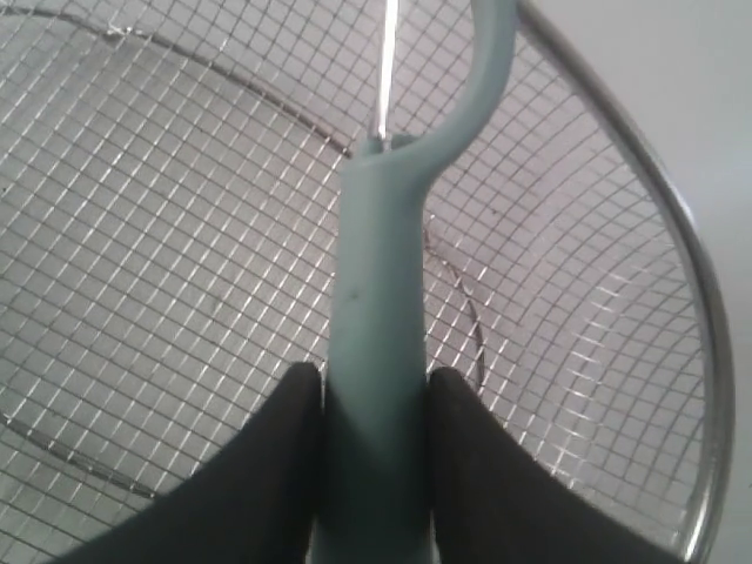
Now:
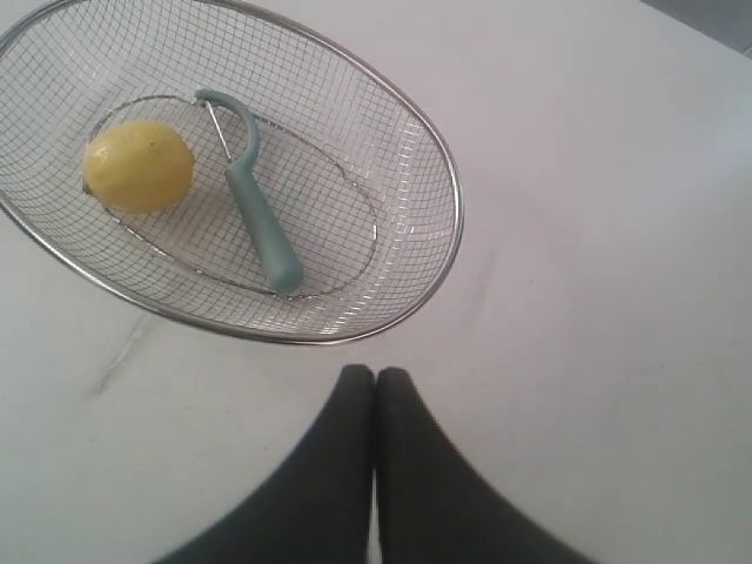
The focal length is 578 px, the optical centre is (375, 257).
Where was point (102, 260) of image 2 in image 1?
out of view
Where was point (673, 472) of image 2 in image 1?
out of view
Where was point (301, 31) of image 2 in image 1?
out of view
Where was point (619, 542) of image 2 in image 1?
out of view
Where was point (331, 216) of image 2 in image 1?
hidden
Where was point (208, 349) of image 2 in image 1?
out of view
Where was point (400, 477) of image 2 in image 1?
on the gripper
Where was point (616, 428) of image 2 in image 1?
out of view
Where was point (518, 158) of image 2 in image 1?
out of view
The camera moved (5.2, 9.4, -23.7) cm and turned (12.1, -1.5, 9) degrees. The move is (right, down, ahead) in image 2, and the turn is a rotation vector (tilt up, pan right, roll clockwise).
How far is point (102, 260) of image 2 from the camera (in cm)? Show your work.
Same point in image 1: out of view, so can't triangulate
Estimated depth: about 37.7 cm
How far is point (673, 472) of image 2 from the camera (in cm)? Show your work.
Same point in image 1: out of view, so can't triangulate
Estimated depth: about 40.7 cm
